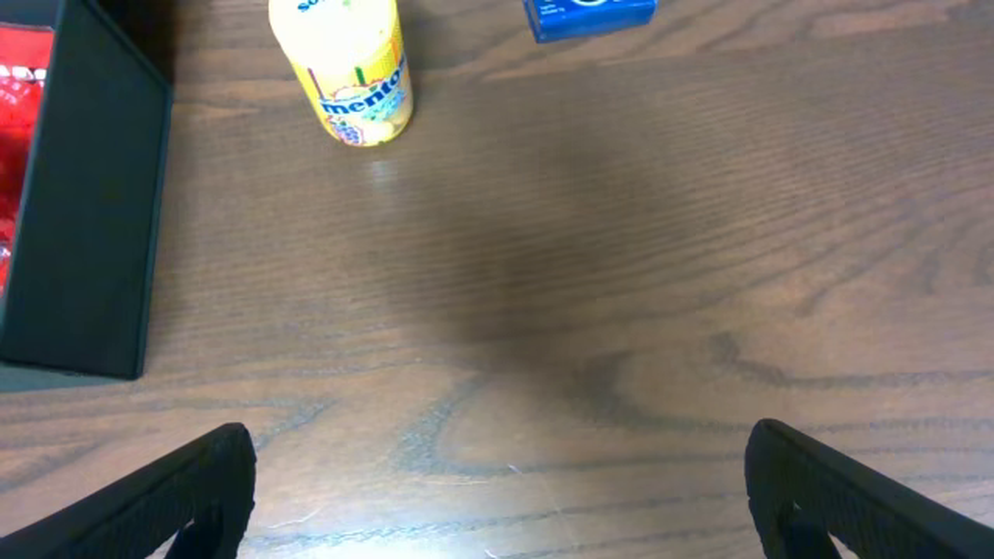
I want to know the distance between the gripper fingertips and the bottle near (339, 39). 197mm.
